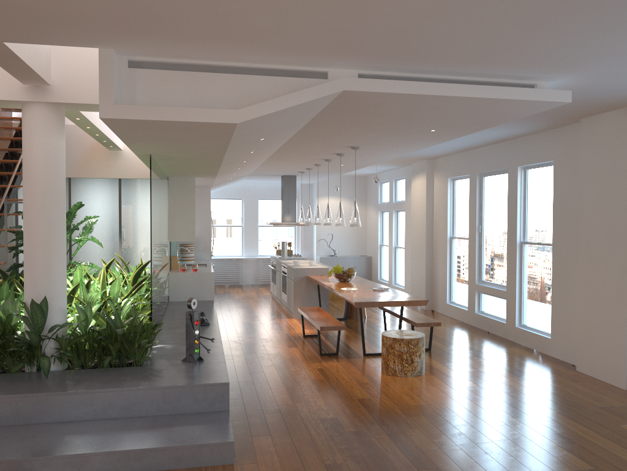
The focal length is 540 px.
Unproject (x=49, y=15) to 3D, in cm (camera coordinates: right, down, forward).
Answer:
(-140, -117, 289)

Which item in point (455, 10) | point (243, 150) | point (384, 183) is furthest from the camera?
point (384, 183)

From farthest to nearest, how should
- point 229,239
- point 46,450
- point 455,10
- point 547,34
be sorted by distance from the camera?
point 229,239 > point 46,450 > point 547,34 > point 455,10

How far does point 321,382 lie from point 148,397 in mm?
1916

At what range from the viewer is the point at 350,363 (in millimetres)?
6127

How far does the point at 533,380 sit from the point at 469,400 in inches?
40.0

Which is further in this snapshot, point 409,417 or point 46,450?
point 409,417

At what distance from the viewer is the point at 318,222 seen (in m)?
8.82

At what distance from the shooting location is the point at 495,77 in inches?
163

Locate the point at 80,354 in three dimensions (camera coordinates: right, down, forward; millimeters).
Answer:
(-1954, 999, 4554)

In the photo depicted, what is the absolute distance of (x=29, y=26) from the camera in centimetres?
306

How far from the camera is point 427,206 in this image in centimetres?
979

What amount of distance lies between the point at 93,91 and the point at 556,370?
538cm

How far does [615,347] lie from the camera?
17.5 ft

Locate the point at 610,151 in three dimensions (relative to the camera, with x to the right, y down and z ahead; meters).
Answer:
(2.95, -0.84, 5.40)

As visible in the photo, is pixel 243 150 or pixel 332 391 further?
pixel 243 150

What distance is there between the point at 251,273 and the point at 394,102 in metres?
9.90

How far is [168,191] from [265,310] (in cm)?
283

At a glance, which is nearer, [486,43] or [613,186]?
[486,43]

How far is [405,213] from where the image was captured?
11123 millimetres

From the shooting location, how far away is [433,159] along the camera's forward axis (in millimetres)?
9750

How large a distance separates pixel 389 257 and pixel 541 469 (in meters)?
8.54

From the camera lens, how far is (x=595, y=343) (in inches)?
221
